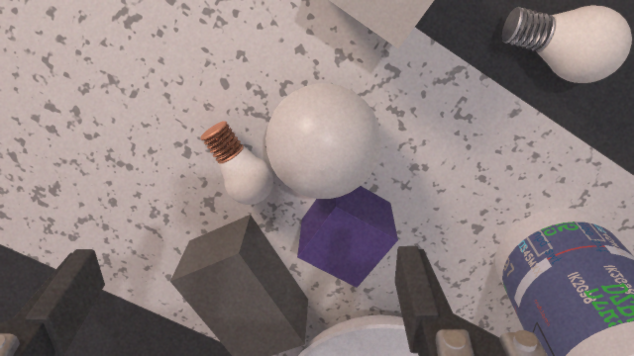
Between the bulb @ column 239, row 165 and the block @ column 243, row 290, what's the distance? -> Somewhere around 0.073 m.
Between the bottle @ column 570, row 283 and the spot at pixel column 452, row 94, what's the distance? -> Somewhere around 0.111 m.
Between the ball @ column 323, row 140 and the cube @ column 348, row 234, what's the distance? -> Somewhere around 0.063 m.
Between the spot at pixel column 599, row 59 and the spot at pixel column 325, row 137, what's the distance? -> Somewhere around 0.125 m.
